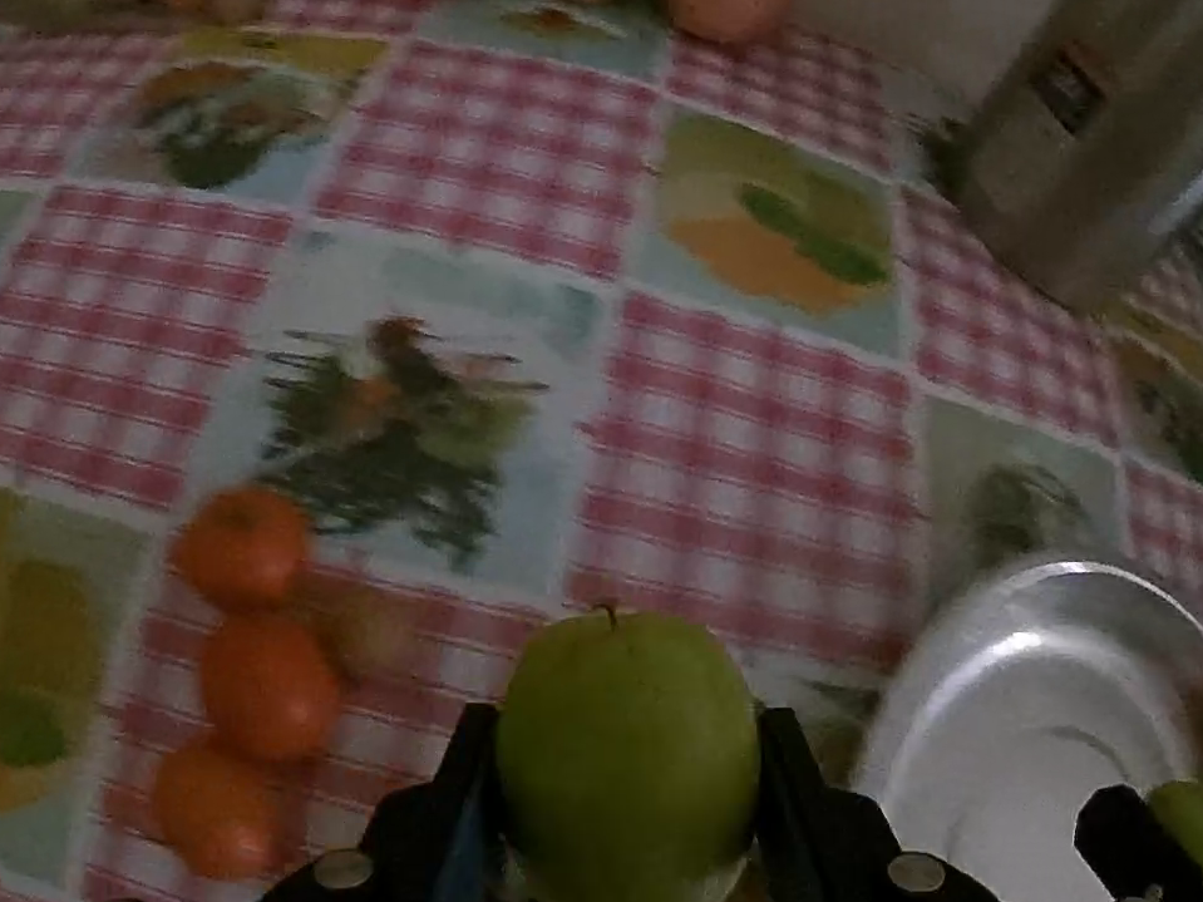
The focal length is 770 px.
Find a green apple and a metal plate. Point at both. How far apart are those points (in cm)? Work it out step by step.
Green apple: at (626, 769), depth ≈ 8.9 cm
Metal plate: at (1021, 719), depth ≈ 25.1 cm
Difference in the image plane ≈ 15.4 cm
Depth difference = 25.1 - 8.9 = 16.2 cm
Total distance = √(difference in the image plane² + depth difference²) = √(15.4² + 16.2²) = 22.4 cm
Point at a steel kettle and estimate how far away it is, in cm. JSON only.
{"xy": [1147, 104], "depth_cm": 24.0}
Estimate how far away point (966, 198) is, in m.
0.345
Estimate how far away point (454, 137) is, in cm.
28.6
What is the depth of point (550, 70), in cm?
31.4
